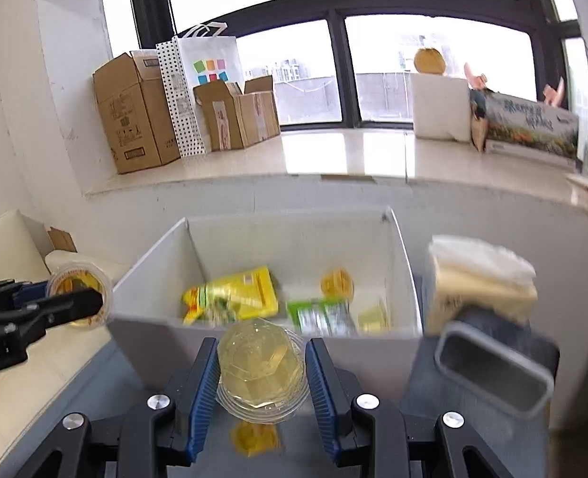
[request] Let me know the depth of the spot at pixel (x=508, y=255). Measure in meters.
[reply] 0.251 m
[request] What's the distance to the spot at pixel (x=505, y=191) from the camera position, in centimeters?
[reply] 36.6 cm
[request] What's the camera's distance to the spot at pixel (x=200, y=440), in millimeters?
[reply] 66 mm
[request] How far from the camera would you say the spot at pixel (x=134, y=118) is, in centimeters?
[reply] 74.1 cm
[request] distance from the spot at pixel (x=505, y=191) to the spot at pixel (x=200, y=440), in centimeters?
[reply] 48.9 cm
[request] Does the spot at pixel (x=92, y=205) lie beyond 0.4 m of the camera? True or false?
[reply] true
